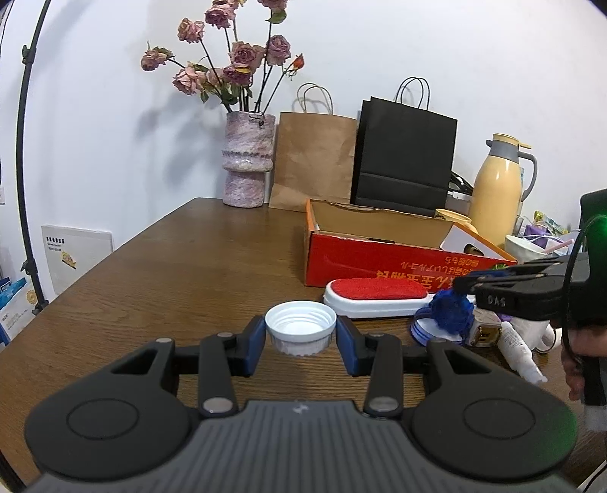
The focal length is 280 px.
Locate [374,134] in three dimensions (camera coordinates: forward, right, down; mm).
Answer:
(638, 177, -290)

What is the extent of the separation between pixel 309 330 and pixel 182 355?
0.069 meters

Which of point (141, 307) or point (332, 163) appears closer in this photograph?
point (141, 307)

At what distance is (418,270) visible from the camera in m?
0.341

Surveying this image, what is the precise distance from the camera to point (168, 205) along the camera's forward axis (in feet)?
2.625

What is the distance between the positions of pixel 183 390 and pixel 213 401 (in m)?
0.145

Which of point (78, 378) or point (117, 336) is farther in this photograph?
point (117, 336)

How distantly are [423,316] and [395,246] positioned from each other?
0.090 m

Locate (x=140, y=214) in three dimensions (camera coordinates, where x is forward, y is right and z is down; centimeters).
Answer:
(80.8, -52.3, -12.5)

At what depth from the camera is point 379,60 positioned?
0.647 metres

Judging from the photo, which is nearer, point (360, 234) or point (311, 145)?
point (360, 234)

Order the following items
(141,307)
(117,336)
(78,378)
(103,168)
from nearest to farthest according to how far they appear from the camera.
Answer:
(78,378) < (117,336) < (141,307) < (103,168)

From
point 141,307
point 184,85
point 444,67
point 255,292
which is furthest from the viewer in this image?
point 444,67

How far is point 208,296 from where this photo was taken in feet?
1.002

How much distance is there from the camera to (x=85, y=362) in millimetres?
173

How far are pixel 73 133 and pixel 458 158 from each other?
1.300 metres

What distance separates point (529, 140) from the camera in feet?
2.322

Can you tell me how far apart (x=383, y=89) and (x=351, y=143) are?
0.207 meters

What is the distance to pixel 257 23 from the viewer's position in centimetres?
60.4

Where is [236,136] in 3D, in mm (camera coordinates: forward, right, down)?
(621, -157, -277)

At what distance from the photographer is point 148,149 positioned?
2.414 feet

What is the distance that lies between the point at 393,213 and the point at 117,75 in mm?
931

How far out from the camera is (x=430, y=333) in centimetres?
25.7
